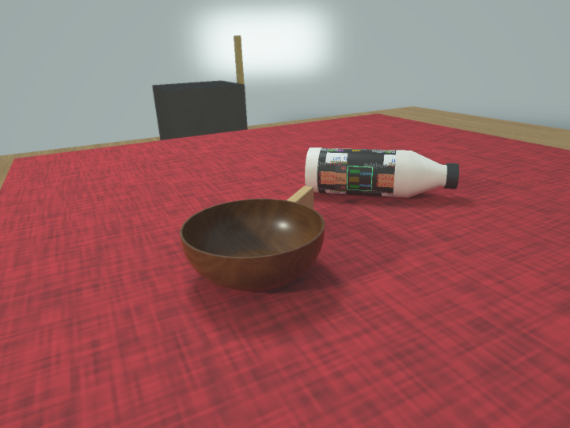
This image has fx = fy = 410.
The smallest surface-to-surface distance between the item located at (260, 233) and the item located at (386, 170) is 13cm.
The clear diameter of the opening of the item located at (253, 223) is 11cm.
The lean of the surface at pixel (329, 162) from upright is 39 deg.
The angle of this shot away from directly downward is 68 deg.
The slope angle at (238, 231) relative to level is 53 deg.
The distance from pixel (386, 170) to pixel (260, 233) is 18cm.
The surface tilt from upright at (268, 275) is 15 deg.
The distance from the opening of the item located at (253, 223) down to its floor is 4cm.
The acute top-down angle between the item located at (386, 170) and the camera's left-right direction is 14 deg.
